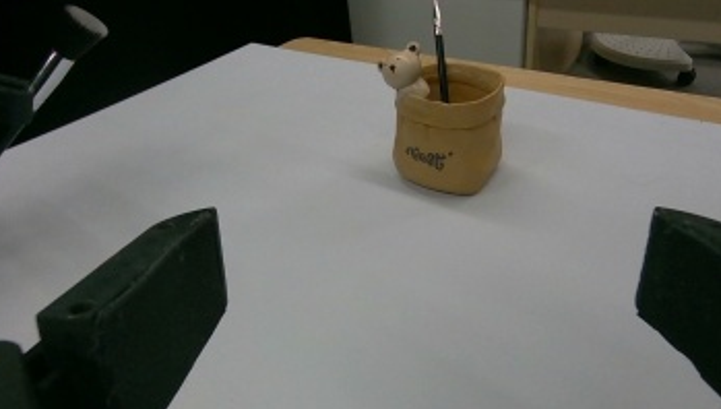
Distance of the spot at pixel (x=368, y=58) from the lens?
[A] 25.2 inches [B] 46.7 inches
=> A
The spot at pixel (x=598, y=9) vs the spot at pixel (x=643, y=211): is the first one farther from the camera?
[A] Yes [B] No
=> A
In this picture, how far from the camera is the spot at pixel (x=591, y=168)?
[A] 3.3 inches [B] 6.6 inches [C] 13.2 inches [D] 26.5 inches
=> C
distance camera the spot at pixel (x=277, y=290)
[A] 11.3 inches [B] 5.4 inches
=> A
